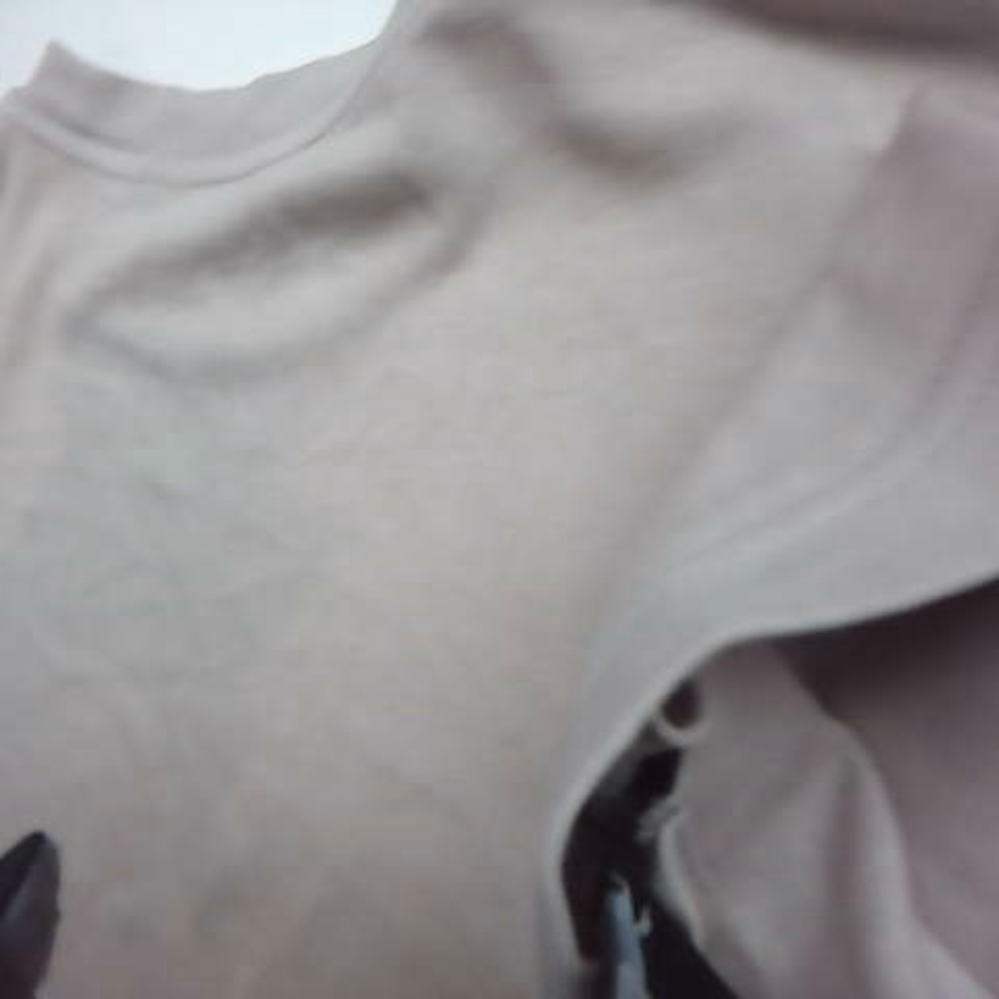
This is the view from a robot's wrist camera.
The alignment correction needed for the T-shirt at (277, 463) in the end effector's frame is 2.6cm left and 3.0cm down.
